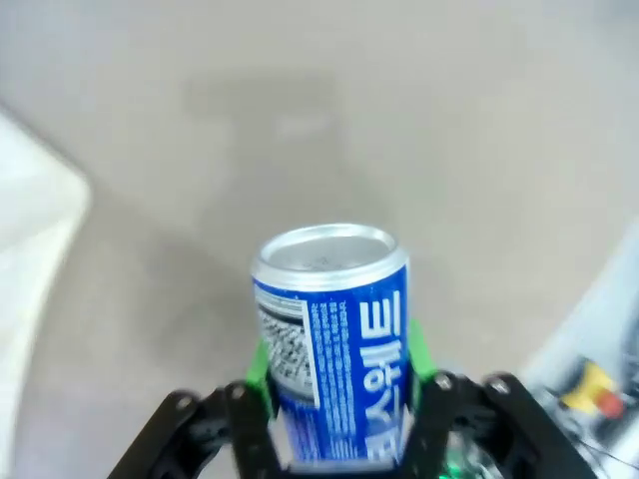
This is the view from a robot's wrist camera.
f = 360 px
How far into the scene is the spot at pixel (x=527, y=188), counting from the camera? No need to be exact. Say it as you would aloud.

twenty-two centimetres

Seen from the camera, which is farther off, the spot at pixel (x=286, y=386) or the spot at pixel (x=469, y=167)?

the spot at pixel (x=469, y=167)

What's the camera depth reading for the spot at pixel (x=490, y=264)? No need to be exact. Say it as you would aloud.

twenty-three centimetres

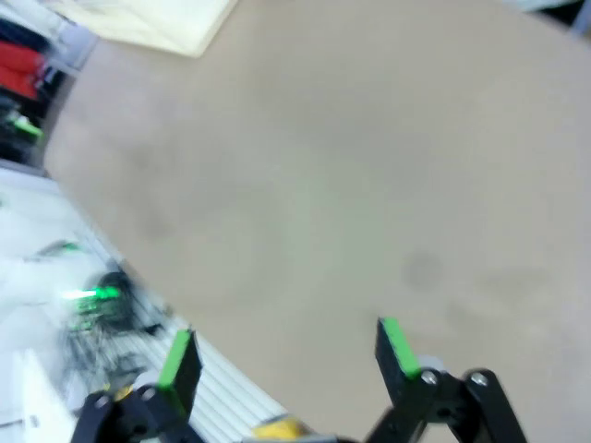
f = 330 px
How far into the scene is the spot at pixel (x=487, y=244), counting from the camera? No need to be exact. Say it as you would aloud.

thirty centimetres

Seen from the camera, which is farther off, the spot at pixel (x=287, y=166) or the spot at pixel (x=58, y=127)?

the spot at pixel (x=58, y=127)

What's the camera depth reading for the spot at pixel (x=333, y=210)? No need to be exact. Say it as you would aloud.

thirty-seven centimetres

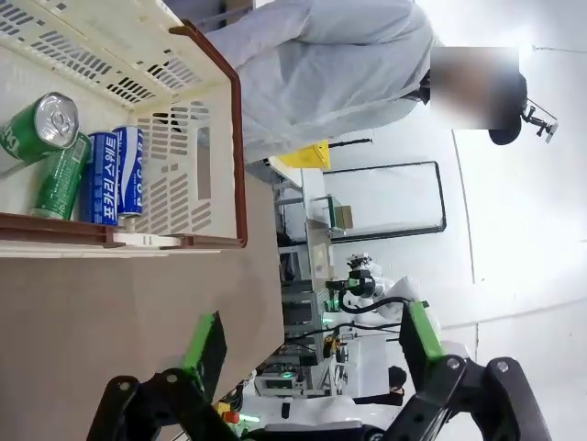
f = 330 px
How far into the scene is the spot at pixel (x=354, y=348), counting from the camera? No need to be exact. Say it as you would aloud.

two hundred eighty-five centimetres

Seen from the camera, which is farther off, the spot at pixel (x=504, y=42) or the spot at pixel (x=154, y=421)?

the spot at pixel (x=504, y=42)

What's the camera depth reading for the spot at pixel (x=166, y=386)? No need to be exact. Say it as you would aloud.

ten centimetres

